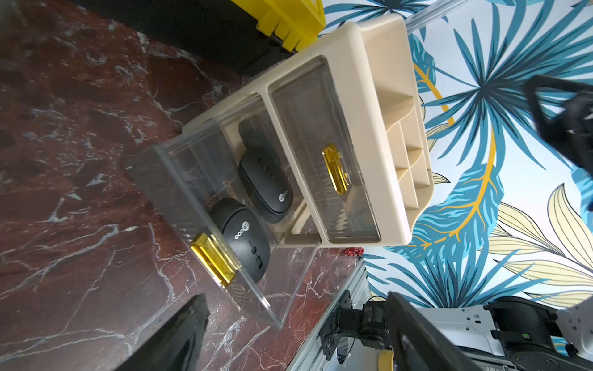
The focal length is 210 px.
Query: On a mirror-reversed display of this view, which side of the dark mouse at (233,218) would the gold handle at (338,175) show up on, left or right?
[1] left
[2] right
Result: 1
Query: If one person said the dark mouse is left of the gold handle and another said the gold handle is left of the dark mouse, which claim would be wrong, the first claim or the second claim?
[1] the first claim
[2] the second claim
Result: 2
